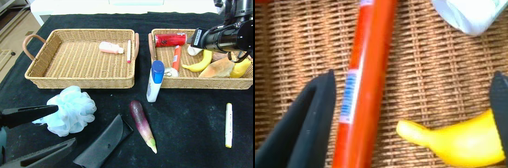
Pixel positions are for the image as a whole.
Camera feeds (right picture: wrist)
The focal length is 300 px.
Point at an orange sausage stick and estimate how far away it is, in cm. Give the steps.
Position in the image: (363, 86)
Opposite edges: (346, 79), (384, 85)
Span in the image = √((384 − 346)² + (85 − 79)²) = 38 px
Real span ≈ 2.9 cm
Distance from the camera = focal length × real span / span in the image = 300 × 2.9 / 38 = 22.9 cm
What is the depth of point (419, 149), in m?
0.236
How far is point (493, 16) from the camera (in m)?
0.203
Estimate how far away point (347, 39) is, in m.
0.256
